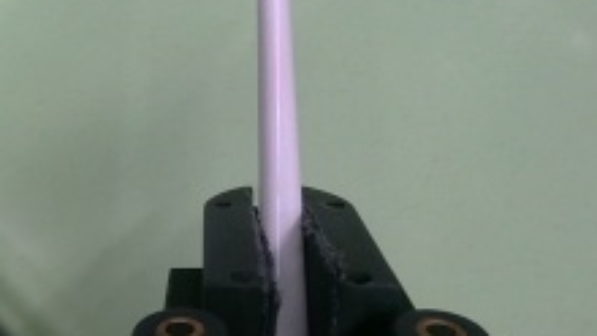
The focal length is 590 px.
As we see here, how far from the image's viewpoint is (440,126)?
196 millimetres

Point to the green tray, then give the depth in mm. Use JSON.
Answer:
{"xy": [516, 79], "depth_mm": 214}

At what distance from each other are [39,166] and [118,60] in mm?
43

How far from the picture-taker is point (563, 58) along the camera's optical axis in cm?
22.4

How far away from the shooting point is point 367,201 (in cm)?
17.6

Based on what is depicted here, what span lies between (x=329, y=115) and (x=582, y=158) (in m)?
0.084

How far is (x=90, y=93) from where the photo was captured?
0.171 meters

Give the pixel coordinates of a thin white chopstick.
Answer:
(272, 50)

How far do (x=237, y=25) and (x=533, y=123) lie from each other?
0.103 metres

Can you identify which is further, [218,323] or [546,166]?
[546,166]

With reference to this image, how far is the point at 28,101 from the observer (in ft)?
0.541

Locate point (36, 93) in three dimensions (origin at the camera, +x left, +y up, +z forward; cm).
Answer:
(7.7, 2.2, 16.7)

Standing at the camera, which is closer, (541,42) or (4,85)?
(4,85)

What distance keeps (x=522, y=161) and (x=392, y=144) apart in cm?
4.3

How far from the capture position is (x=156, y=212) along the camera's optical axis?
6.22 inches

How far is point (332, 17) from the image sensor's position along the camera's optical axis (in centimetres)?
20.9

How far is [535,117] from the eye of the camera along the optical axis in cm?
20.7

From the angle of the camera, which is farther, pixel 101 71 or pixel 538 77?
pixel 538 77

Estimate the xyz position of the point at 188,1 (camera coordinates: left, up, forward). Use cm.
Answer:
(3.7, 5.6, 19.7)
